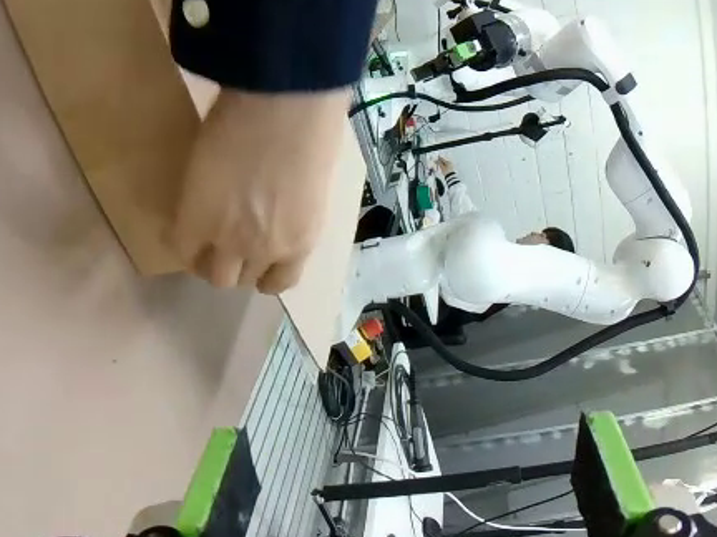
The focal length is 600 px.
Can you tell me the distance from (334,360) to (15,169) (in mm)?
922

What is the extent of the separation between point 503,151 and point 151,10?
11.094 feet

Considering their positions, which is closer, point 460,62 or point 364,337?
point 460,62

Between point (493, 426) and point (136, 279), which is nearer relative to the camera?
point (136, 279)

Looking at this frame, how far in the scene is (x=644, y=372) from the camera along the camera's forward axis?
11.100 ft

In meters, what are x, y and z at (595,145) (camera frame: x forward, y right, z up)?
(3.376, 1.419, 0.737)

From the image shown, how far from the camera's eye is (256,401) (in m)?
0.88

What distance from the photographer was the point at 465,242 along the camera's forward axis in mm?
996

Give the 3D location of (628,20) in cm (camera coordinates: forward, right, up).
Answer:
(283.5, 145.4, 133.2)

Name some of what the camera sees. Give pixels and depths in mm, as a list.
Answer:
- box (105,93): 343 mm

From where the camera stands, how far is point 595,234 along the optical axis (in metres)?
3.73

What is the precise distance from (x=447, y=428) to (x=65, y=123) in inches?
134.97

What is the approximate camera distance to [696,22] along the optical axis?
2739 mm

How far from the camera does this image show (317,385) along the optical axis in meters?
1.14

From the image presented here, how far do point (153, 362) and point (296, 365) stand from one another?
63.1 cm

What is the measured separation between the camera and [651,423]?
3030mm

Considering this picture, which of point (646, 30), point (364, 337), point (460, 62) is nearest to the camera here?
point (460, 62)

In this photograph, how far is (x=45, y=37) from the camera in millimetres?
324
